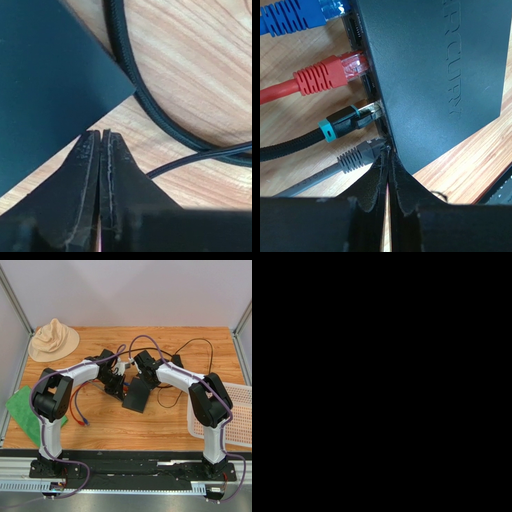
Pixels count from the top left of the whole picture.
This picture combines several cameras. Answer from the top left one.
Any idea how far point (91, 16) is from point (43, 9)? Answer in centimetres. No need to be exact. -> 4 cm
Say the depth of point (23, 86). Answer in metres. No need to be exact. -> 0.12 m
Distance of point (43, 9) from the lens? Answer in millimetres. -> 114 mm
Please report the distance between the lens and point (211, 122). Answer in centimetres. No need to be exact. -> 19 cm
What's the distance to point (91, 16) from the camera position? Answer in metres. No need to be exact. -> 0.15 m
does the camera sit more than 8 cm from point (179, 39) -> yes
